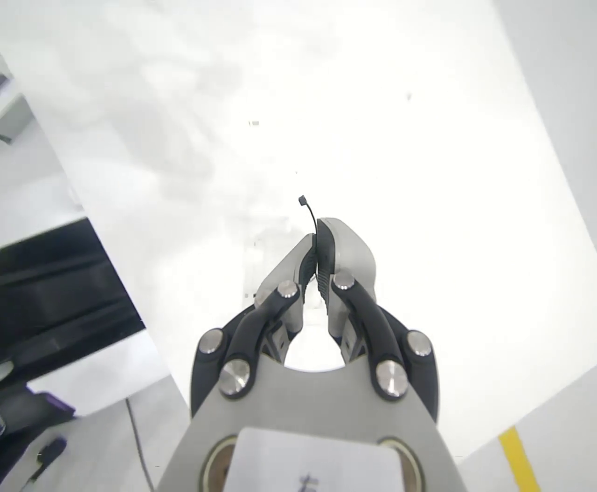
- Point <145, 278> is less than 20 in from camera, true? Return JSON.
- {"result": true}
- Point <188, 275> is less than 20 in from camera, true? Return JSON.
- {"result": true}
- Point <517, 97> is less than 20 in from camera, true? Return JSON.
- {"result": true}
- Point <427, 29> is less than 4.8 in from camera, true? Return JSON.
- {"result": false}
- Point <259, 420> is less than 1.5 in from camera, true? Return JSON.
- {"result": false}
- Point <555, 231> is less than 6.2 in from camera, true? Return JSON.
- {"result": false}
